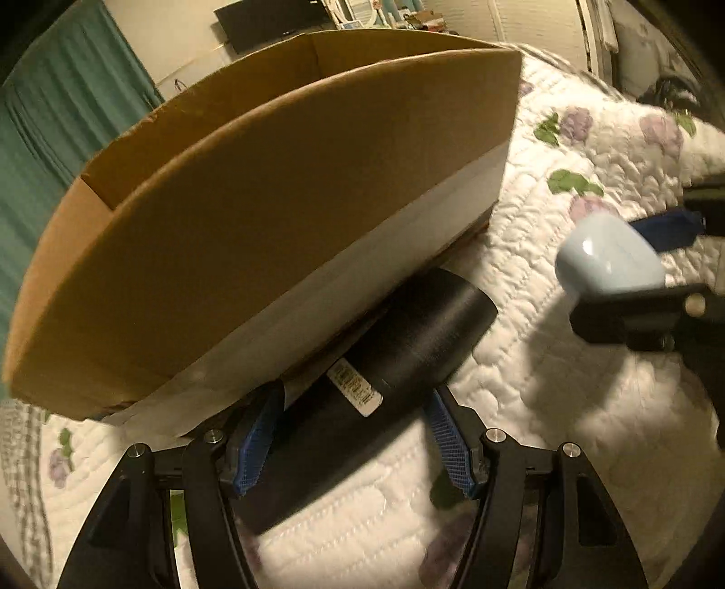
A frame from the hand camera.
Give me the width of the black cylinder, please.
Options: 0.016 m | 0.070 m | 0.033 m | 0.008 m
Answer: 0.033 m
Measure the cardboard box near (273, 199) to the black cylinder near (436, 316), straight line.
Options: 0.053 m | 0.119 m | 0.079 m | 0.035 m
Answer: 0.079 m
